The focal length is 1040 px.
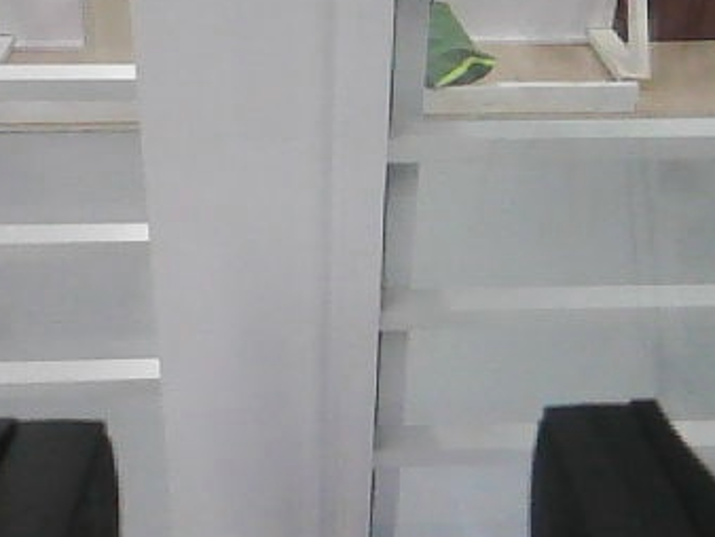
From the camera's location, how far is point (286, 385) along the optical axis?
0.357m

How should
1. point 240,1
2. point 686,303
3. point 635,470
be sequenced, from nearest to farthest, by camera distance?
1. point 635,470
2. point 240,1
3. point 686,303

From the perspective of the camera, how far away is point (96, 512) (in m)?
0.107

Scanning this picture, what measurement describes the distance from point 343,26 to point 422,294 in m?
0.115

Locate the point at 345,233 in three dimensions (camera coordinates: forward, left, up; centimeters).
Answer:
(32.9, 0.3, 1.1)

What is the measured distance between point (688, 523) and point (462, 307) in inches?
12.41

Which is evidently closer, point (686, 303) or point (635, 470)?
point (635, 470)

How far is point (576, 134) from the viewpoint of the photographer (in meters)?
0.371

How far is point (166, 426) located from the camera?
1.178 feet

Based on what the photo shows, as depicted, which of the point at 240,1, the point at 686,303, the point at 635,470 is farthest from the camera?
the point at 686,303

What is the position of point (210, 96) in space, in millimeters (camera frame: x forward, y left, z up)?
(310, 44, 52)

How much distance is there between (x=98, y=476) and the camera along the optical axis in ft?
0.354

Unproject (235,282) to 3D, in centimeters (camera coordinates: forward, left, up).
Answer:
(33.9, 3.9, -0.4)

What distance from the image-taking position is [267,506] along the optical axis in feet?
1.263

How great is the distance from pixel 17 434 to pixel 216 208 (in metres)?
0.224

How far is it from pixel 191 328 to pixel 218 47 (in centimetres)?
9.4

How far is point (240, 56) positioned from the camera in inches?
12.08

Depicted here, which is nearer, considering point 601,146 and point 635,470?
point 635,470

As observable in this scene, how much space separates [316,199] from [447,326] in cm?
10.2

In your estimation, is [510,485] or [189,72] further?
[510,485]

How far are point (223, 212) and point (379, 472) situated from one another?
0.396 feet

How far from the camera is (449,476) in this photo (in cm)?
43.4

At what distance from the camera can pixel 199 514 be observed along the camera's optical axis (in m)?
0.384
